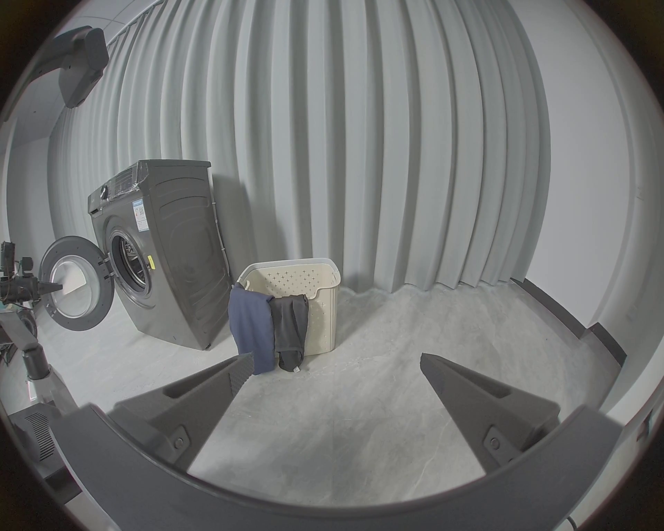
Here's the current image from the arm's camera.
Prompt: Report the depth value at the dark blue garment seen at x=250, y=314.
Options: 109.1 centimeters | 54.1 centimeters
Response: 54.1 centimeters

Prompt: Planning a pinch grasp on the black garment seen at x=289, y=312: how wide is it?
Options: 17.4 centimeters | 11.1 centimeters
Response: 11.1 centimeters

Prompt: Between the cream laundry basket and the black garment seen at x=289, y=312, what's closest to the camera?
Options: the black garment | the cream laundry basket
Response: the black garment

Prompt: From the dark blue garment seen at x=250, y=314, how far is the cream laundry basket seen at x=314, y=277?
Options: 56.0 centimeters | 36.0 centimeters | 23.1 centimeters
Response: 36.0 centimeters

